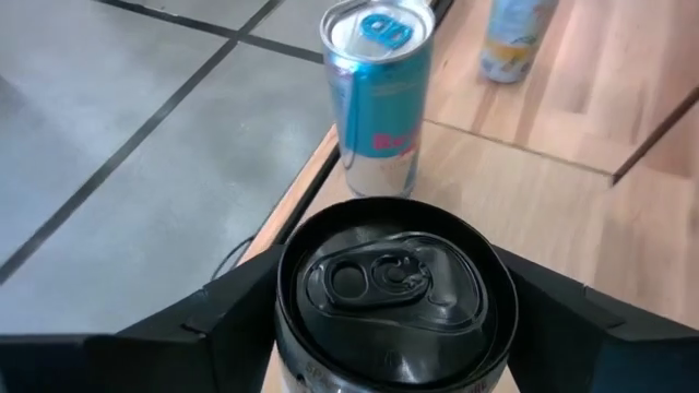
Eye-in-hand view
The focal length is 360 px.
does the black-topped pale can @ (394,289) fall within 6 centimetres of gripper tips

yes

